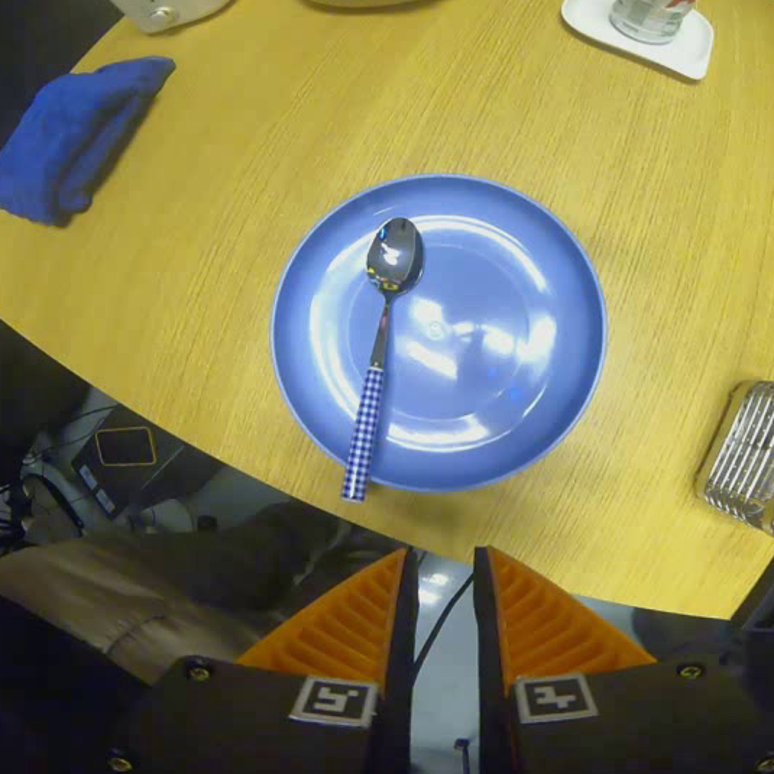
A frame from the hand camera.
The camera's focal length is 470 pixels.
1. With sorted(objs, key=lambda o: o.x), would the blue plate at pixel 528,266 appear before or after a detection at the image's centre column?
After
2. If you pull the blue plate at pixel 528,266 toward the centre of the photo, on which side of it are you, left or right?
Left
